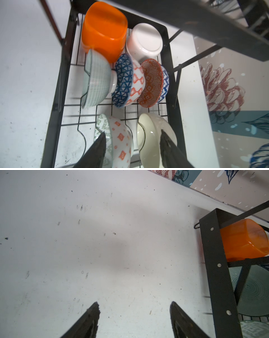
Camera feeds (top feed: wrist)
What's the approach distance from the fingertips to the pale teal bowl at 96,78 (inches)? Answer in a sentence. Moving straight along its axis, the tool tip reaches the level of the pale teal bowl at 96,78 after 2.9 in.
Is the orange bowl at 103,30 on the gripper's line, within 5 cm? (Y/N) N
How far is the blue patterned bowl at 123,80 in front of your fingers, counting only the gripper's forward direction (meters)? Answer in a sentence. The axial distance from the jaws to the blue patterned bowl at 123,80 is 0.109 m.
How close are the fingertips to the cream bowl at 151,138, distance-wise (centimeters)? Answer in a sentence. The Euclidean distance from the gripper fingertips to the cream bowl at 151,138 is 16.1 cm.
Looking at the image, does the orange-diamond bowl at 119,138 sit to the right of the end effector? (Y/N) N
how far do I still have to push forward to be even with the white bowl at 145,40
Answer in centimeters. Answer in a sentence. Looking down the gripper's axis, the fingertips are behind the white bowl at 145,40 by 22.2 cm.
